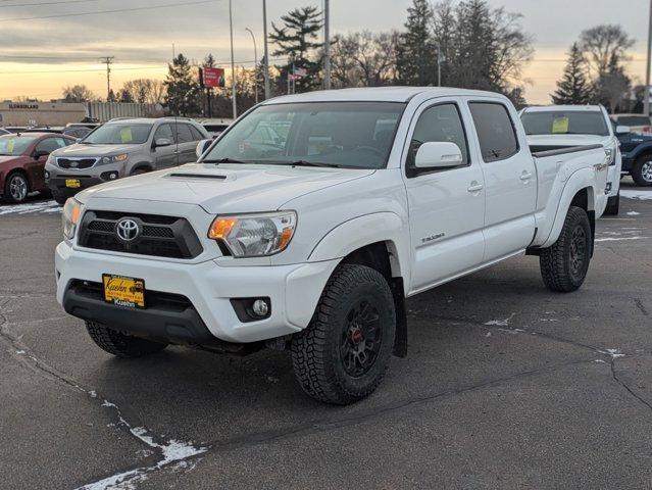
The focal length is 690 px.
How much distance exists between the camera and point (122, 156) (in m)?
13.6

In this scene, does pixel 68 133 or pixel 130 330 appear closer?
pixel 130 330

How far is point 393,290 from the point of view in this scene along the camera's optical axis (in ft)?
14.9

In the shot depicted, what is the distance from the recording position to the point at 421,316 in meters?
6.12

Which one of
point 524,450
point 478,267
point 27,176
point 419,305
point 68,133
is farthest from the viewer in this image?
point 68,133

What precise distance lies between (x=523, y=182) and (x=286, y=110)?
6.96 feet

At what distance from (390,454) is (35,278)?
5.64m

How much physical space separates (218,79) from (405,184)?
6832cm

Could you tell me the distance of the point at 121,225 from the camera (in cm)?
383

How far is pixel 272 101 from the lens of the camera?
5684mm

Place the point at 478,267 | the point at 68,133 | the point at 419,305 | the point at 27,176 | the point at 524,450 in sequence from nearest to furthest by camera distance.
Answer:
the point at 524,450 → the point at 478,267 → the point at 419,305 → the point at 27,176 → the point at 68,133

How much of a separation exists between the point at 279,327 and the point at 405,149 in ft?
5.40

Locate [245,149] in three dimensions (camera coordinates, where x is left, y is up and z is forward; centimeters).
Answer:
(61, 72, 521)

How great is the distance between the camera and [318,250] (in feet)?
12.3

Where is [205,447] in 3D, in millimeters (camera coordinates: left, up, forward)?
(634, -1066, 3617)

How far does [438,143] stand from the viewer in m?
4.49

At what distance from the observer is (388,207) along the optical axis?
4.27m

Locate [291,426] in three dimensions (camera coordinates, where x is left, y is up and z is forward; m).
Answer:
(0.20, -1.02, 3.87)

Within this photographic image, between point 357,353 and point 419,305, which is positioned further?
point 419,305

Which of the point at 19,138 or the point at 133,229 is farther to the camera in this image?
the point at 19,138

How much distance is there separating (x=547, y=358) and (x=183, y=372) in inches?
102

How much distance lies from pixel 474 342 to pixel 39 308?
3.98 m

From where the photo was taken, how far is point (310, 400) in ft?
13.8
